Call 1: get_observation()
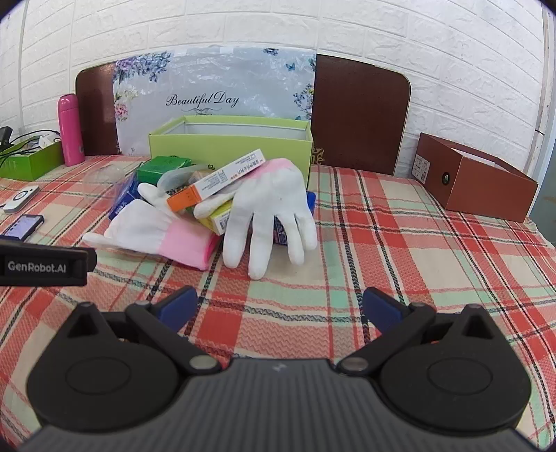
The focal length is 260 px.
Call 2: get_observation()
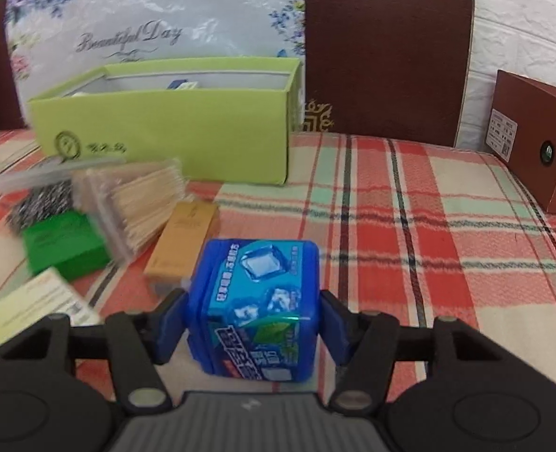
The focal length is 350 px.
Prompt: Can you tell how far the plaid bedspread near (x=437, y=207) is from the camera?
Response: 293 millimeters

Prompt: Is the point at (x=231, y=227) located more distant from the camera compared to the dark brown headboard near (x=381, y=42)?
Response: no

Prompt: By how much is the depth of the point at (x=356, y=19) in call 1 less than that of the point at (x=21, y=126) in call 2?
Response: 90 millimeters

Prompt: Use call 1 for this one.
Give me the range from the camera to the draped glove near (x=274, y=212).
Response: 269 millimeters

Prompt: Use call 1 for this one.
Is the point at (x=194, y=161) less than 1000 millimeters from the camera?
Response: yes

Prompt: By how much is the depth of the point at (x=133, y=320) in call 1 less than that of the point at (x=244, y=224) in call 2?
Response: 202 millimeters

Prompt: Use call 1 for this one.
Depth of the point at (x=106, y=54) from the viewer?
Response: 450 millimeters

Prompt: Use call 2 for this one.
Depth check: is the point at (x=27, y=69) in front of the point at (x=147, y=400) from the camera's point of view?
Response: no

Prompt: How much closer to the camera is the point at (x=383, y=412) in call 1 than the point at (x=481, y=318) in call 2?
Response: 159 millimeters

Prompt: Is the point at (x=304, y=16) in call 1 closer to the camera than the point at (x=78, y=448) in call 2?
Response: no

